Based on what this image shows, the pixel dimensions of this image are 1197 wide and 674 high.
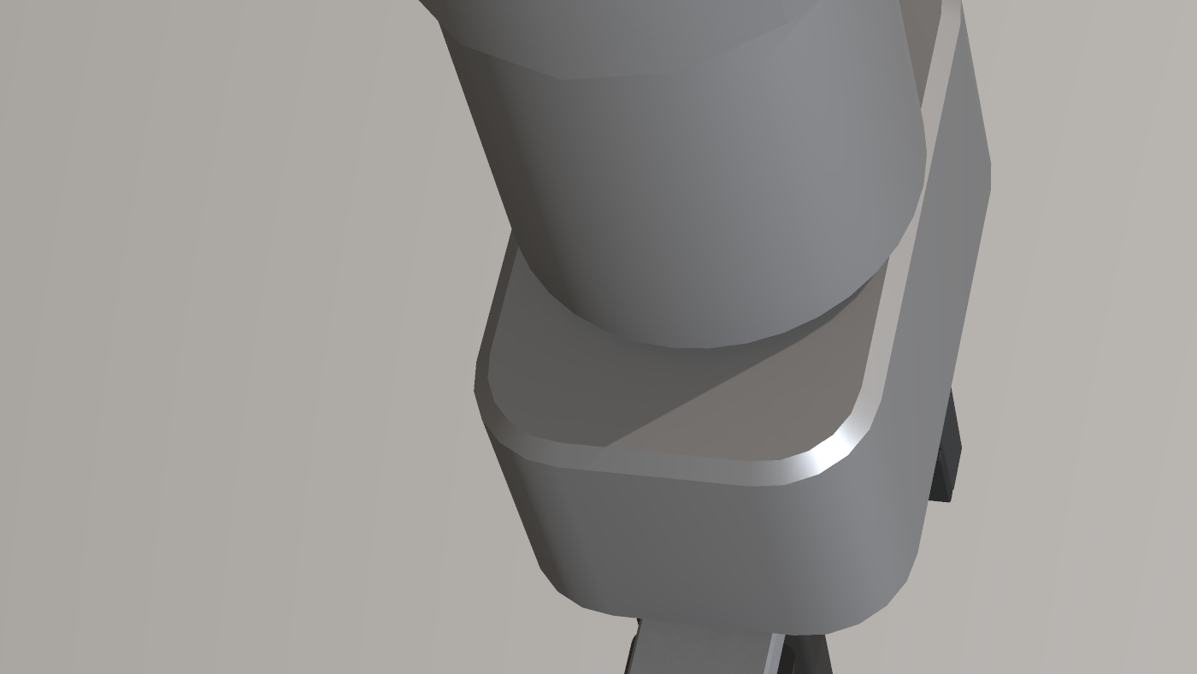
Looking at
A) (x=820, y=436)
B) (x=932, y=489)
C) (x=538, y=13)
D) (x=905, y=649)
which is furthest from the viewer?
(x=905, y=649)

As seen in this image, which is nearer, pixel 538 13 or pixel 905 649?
pixel 538 13

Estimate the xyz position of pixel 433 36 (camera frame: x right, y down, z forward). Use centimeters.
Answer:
(-6.8, -12.4, 176.5)

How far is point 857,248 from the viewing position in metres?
0.56

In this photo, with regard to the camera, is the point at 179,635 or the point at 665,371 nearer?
the point at 665,371

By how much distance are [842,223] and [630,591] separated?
69mm

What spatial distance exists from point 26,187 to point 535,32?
127.7 centimetres

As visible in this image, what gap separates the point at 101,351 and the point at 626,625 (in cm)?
24.2

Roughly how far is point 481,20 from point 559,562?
10.9cm

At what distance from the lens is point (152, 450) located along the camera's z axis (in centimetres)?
174.5

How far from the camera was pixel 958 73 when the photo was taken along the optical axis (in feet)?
1.94

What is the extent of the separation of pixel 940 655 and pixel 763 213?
1211mm

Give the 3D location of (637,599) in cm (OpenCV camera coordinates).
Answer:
(0.5, 3.6, 59.1)

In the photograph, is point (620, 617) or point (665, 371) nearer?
point (665, 371)

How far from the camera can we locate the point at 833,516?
1.852ft

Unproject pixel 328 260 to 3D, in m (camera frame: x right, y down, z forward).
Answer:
(-0.111, -0.031, 1.754)

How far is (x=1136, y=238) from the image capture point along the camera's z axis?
1755mm

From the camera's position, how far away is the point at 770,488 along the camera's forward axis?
0.56 metres

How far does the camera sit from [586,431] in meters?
0.56

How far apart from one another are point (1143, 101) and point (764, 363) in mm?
1220

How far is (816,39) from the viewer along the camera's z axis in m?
0.52

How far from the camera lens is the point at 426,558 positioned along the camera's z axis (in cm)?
173.9

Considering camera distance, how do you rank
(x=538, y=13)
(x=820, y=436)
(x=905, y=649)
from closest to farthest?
(x=538, y=13), (x=820, y=436), (x=905, y=649)
